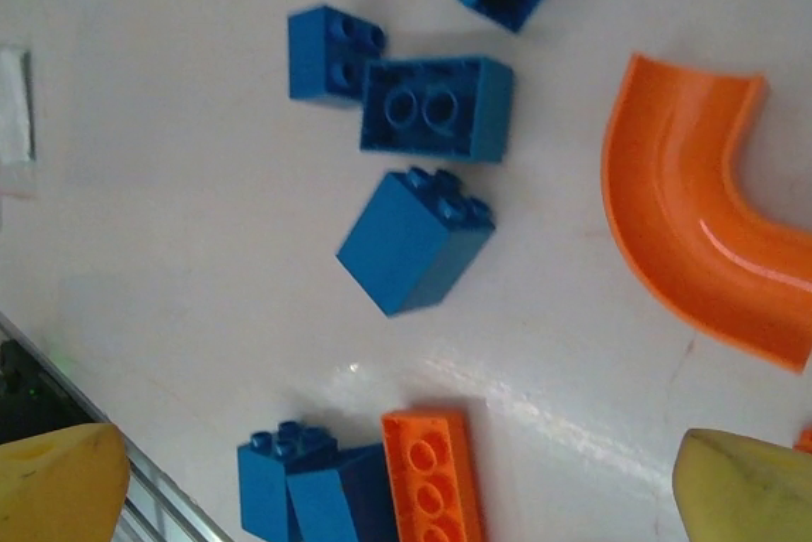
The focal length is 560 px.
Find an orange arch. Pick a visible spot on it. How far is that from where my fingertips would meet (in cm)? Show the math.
Where the fingertips would meet: pixel (401, 453), depth ≈ 9.4 cm
Orange arch: pixel (708, 255), depth ≈ 14.5 cm
Ahead = object depth - fingertip depth = 14.5 - 9.4 = 5.1 cm
Right of the fingertips ≈ 8.1 cm
Down from the fingertips ≈ -3.3 cm
Distance = √(ahead² + right² + down²) = √(5.1² + 8.1² + (-3.3)²) = 10.1 cm
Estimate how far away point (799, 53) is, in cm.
13.9
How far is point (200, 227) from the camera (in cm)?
30.4
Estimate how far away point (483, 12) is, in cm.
16.5
